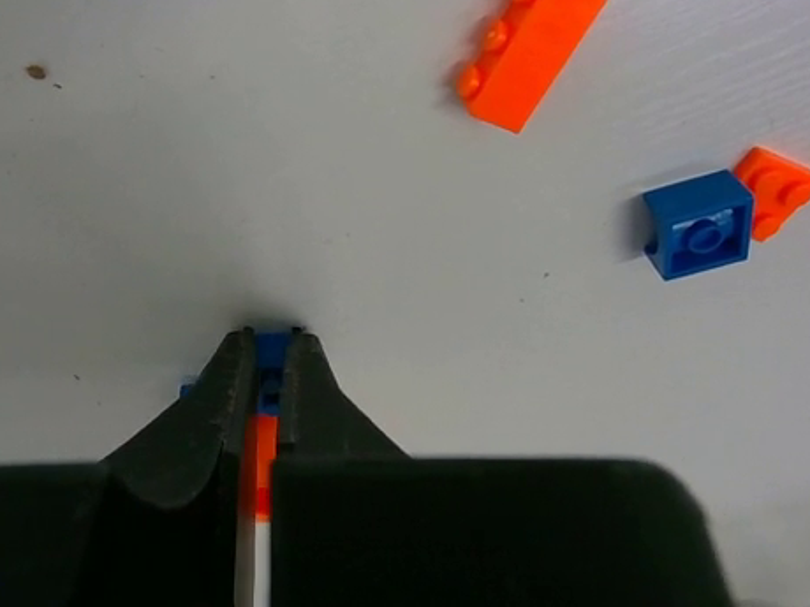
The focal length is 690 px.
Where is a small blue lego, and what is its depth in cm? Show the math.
Location: (701, 213)
Edges: (686, 179), (710, 268)
Span in pixels = sqrt((710 - 686)**2 + (268 - 179)**2) = 92 px
Physical span ~ 1.8 cm
Distance = focal length * physical span / span in pixels = 690 * 1.8 / 92 = 13.5 cm
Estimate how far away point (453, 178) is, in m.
0.124
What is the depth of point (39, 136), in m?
0.115
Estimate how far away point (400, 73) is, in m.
0.111
